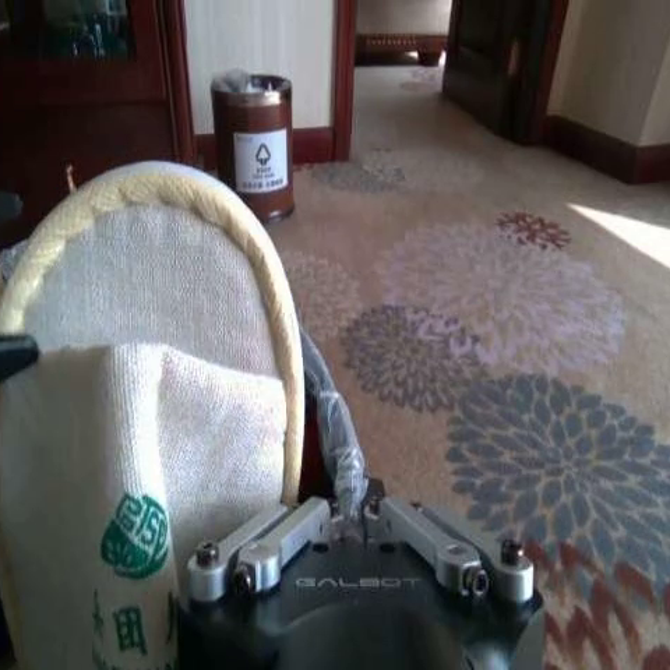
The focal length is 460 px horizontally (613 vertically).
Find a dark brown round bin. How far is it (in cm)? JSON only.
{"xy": [251, 122], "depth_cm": 114.2}
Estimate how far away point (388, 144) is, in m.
1.807
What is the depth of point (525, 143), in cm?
184.7
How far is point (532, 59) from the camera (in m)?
1.785
